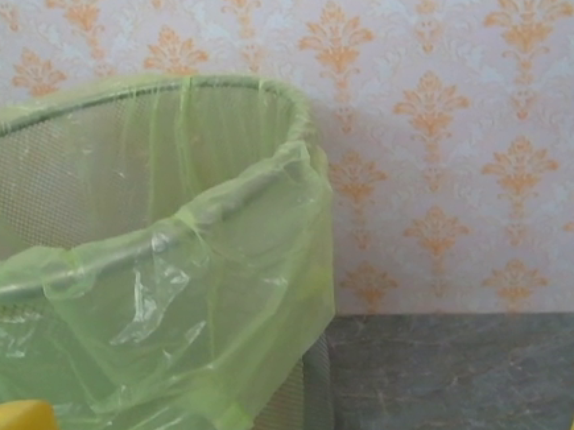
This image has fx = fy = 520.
From the viewpoint of this photo, the spot at (318,56) is 42 cm away.
From the viewpoint of this photo, the spot at (529,143) is 42 cm away.
From the viewpoint of this photo, the spot at (469,422) is 41 cm away.
From the viewpoint of this photo, the spot at (524,52) is 38 cm away.
From the viewpoint of this photo, the spot at (93,79) is 48 cm away.
From the viewpoint of this photo, the spot at (515,173) is 43 cm away.
